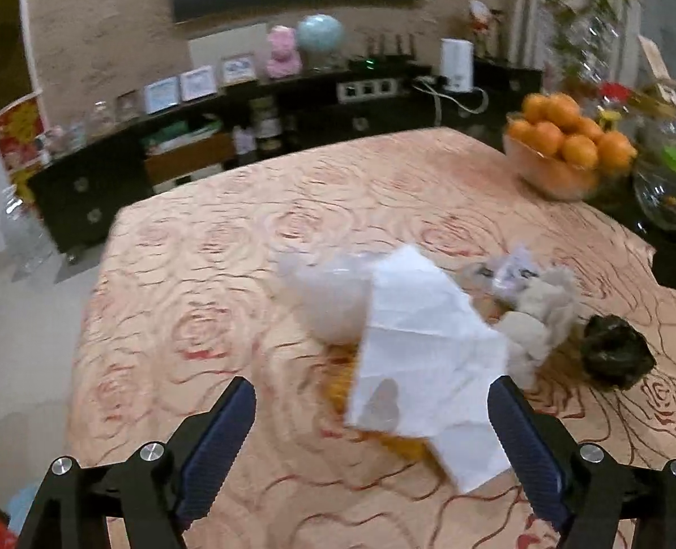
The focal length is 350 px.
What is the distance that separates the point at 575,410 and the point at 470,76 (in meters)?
1.510

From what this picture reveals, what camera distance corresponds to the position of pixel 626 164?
31.0 cm

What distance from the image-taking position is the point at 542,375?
216mm

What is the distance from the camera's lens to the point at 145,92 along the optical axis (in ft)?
3.450

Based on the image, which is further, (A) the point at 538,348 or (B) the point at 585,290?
(B) the point at 585,290

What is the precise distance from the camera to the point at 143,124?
3.451 ft

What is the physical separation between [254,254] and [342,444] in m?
0.229

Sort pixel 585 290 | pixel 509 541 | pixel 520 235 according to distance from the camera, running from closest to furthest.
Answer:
pixel 509 541 → pixel 585 290 → pixel 520 235

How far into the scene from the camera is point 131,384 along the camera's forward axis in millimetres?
249

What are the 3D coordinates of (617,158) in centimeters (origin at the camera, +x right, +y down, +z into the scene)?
(33.6, -14.9, 31.0)

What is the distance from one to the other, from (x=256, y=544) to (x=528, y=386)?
204 mm

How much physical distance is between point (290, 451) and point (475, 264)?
23.4 centimetres

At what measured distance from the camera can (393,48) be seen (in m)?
1.393

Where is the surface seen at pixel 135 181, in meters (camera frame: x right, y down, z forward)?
(-0.790, -0.364, 1.161)

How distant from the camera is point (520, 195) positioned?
42.0cm

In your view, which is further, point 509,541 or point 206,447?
point 509,541

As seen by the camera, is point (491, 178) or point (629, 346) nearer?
point (629, 346)

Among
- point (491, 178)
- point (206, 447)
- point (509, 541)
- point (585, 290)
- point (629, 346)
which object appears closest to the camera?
point (206, 447)

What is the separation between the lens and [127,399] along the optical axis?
0.236 meters

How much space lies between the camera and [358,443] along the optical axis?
0.200m

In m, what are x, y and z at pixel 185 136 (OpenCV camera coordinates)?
(-0.603, -0.541, 1.205)

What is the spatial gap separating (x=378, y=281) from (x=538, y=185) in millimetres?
343

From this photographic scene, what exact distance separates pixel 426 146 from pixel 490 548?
0.583 meters
